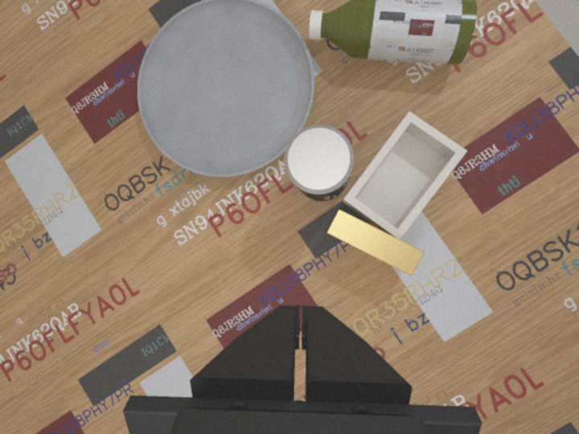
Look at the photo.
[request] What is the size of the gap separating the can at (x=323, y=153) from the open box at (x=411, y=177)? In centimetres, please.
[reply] 0.7cm
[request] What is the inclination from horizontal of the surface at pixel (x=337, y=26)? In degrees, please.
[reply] 40°
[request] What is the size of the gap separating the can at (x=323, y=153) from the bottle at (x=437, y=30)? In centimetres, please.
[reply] 10.8cm
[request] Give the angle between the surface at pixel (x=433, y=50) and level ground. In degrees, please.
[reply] 62°
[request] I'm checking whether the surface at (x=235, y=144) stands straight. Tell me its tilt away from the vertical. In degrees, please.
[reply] 90°
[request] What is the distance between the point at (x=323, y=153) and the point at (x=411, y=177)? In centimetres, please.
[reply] 15.3cm
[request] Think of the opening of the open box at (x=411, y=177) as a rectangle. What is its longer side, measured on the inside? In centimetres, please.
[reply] 10.4cm
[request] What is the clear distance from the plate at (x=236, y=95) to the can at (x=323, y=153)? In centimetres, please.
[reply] 1.8cm
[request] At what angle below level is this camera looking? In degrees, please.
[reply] 83°
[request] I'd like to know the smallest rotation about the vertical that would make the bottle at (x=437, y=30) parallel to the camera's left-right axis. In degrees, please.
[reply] 7°
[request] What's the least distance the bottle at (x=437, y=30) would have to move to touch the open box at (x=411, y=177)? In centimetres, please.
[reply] 6.4cm
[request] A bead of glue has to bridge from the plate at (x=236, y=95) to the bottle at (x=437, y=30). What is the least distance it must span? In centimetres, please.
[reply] 0.8cm
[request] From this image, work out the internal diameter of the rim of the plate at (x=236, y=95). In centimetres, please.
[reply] 22.1cm
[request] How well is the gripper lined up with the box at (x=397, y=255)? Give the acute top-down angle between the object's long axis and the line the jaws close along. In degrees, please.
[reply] 26°
